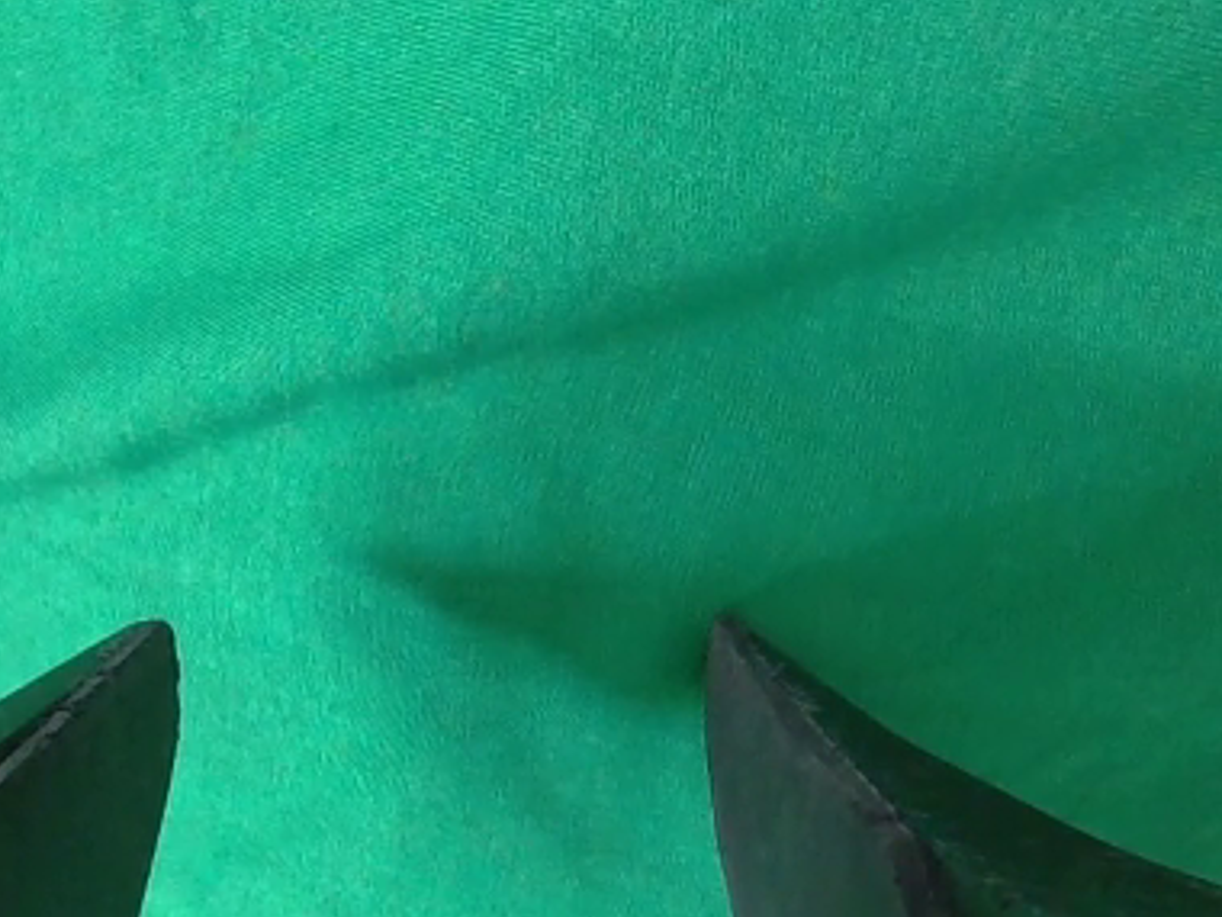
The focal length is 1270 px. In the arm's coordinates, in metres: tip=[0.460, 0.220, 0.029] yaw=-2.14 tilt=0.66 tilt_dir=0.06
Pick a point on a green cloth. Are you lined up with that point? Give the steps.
Green cloth: pixel (426, 217)
Where the gripper would land if lowered vertically: (484, 613)
Gap right in the image: about -0.007 m
Gap up in the image: about 0.049 m
Image right, in the arm's axes = (cos(yaw), sin(yaw)) = (cos(-2.14), sin(-2.14)) = (-0.539, -0.842)
Image up, in the arm's axes = (-sin(yaw), cos(yaw)) = (0.842, -0.539)
Move = gap right * image right + gap up * image up = -0.007 * (-0.539, -0.842) + 0.049 * (0.842, -0.539) = (0.045, -0.021) m
Goal = tip + move = (0.460, 0.220) + (0.045, -0.021) = (0.505, 0.199) m
Length of the move = sqrt(0.045^2 + (-0.021)^2) = 0.050 m
Lined up (within 0.02 m)? 0.050 >= 0.02, so no
